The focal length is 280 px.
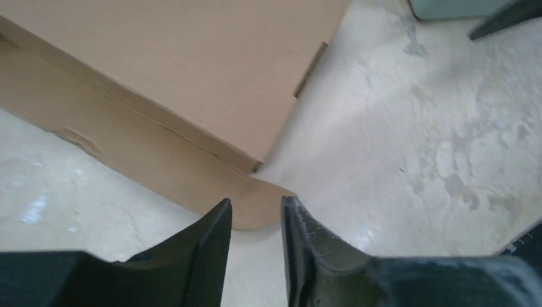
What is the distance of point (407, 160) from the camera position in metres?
0.300

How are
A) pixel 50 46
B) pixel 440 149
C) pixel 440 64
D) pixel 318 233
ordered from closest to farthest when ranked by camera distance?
pixel 318 233
pixel 50 46
pixel 440 149
pixel 440 64

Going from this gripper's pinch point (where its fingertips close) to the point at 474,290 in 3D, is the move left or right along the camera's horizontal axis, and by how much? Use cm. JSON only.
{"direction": "right", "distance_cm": 3.1}

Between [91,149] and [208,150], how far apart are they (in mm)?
95

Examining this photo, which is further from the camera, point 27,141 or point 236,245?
point 27,141

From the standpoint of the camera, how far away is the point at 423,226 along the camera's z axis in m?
0.287

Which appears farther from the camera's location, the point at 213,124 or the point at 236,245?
the point at 213,124

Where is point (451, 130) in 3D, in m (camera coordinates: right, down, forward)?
(0.206, -0.030, 0.318)

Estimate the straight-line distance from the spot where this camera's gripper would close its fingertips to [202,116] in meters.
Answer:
0.090

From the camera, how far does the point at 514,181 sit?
320 mm

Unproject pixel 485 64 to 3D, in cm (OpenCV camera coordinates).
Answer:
(27.0, -11.7, 34.8)

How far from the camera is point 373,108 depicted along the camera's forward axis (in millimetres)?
305

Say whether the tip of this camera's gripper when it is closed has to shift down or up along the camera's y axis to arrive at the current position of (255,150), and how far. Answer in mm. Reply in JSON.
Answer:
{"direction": "up", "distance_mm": 28}

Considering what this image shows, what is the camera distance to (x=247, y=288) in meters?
0.244

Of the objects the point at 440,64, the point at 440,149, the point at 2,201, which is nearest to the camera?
the point at 2,201

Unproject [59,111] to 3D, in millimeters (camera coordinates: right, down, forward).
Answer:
(-189, -39, 238)

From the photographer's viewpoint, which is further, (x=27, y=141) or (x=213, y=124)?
(x=27, y=141)

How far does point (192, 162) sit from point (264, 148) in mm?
74

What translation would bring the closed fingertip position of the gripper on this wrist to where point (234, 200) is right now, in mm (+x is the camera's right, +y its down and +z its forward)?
(-29, 16, 100)

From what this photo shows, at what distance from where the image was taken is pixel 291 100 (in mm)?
220

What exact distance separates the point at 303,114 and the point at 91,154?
197 millimetres

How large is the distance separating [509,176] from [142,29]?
0.412 m

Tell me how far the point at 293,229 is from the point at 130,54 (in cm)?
18.5

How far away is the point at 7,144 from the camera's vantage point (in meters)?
0.232

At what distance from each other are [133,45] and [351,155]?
0.221 metres

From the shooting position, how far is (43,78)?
0.241m

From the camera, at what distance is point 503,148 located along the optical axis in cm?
32.7
